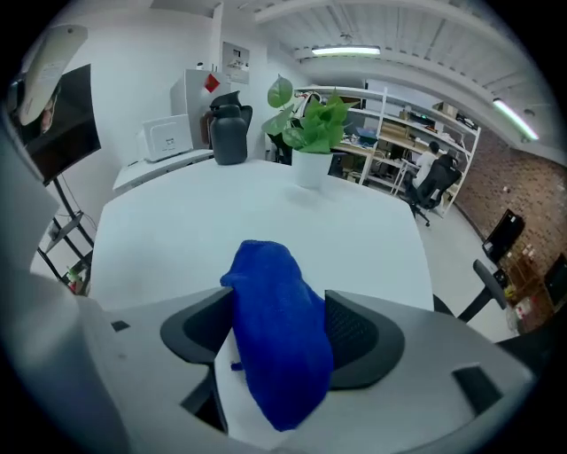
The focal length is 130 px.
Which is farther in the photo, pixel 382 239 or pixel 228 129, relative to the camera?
pixel 228 129

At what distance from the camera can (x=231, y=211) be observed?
0.232 metres

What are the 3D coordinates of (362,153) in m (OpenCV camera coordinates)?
(1.151, -0.979, 1.551)

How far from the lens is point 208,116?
1.094 ft

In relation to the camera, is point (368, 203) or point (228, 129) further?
point (228, 129)

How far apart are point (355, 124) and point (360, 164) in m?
0.911

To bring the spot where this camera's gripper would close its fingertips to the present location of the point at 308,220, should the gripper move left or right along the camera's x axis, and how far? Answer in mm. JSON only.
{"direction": "right", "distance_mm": 55}

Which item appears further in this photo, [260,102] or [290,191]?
[260,102]

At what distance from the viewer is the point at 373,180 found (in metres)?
2.556

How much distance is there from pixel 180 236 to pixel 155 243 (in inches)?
1.71

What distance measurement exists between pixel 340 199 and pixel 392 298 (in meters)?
0.215

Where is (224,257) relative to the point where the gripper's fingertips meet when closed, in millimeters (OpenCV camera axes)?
(-60, -13, 48)

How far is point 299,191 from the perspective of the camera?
0.303 m

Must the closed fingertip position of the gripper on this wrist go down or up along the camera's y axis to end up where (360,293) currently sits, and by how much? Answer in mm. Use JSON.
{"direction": "down", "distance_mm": 20}

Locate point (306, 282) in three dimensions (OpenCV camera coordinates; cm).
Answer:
(2.9, 6.1, 13.4)

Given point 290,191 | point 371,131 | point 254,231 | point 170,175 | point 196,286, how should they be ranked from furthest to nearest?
point 371,131 > point 170,175 > point 290,191 > point 254,231 > point 196,286

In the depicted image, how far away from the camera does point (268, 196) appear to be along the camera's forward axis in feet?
0.915

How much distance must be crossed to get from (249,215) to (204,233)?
0.260 ft

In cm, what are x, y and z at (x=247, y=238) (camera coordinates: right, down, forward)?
(-4.4, 2.0, 18.1)

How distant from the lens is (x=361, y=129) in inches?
65.00

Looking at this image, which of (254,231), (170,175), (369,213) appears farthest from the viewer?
(170,175)

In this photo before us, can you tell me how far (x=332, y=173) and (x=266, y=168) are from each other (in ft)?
4.211

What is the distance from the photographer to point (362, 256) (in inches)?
6.29

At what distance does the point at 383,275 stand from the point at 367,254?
36 millimetres

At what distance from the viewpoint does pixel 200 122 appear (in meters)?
0.334

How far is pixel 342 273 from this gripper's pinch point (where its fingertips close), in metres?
0.087

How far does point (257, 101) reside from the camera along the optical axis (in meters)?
1.710
